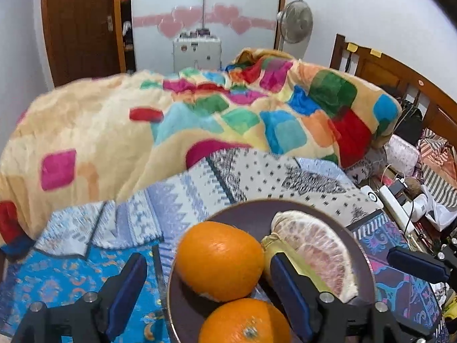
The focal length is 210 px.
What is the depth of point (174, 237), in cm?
28.6
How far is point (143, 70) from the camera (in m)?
1.46
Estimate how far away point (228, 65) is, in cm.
89.0
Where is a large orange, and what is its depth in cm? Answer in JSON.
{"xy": [218, 259], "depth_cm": 12.3}
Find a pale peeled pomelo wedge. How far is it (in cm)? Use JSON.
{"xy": [311, 237], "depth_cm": 17.5}
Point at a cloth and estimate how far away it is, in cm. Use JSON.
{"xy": [90, 141], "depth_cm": 35.8}
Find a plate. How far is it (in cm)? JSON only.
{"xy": [187, 309], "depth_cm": 14.7}
